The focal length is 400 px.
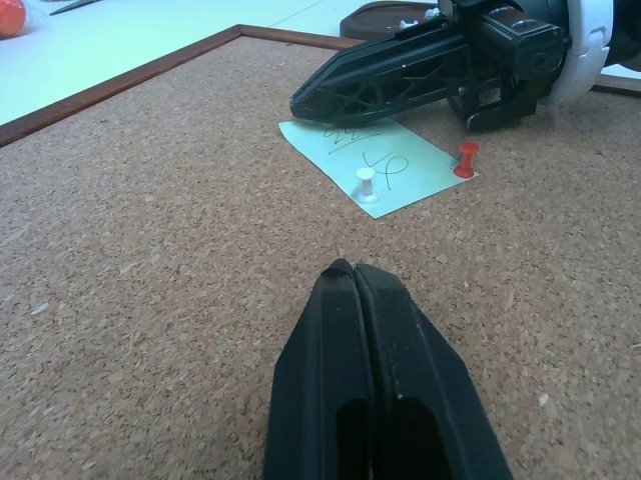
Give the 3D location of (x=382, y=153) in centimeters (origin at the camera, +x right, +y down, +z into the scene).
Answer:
(2.6, -3.7, 16.5)

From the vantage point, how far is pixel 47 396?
93 mm

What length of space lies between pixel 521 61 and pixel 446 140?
0.147 ft

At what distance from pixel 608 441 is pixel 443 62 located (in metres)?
0.136

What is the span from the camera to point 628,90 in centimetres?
19.3

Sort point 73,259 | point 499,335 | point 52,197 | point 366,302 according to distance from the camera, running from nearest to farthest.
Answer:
point 366,302 → point 499,335 → point 73,259 → point 52,197

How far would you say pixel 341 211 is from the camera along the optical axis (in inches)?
5.47

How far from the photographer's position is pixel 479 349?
9.8 cm

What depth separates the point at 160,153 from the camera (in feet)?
0.567

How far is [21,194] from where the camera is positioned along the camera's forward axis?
6.11 inches

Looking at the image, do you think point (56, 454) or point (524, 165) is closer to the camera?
point (56, 454)

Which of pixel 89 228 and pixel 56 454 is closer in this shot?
pixel 56 454

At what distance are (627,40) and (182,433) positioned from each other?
18.8 centimetres

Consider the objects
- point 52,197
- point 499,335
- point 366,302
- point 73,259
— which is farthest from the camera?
point 52,197

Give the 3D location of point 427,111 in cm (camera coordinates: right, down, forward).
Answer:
(5.2, -6.4, 19.1)

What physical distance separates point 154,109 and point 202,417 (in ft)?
0.568

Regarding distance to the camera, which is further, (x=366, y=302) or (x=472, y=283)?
(x=472, y=283)

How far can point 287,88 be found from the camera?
0.717 ft

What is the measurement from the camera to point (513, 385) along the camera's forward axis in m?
0.091

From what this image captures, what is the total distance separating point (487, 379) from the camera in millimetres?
92

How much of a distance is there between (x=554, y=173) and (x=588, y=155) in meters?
0.022

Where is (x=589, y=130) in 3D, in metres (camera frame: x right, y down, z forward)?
(0.119, -0.049, 0.171)

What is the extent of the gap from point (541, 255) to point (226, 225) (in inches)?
4.01
